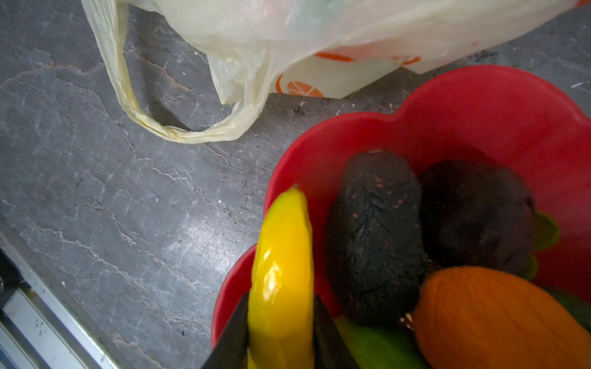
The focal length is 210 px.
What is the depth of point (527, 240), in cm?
9.4
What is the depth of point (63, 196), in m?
0.178
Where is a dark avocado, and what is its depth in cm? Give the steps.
Location: (376, 256)
Edge pixels: (371, 153), (379, 325)
Size in the image = √((379 − 371)² + (325 − 153)²) = 172 px
Real size ≈ 8.1 cm
Depth = focal length × real size / size in the image = 210 × 8.1 / 172 = 9.9 cm
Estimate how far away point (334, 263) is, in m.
0.107
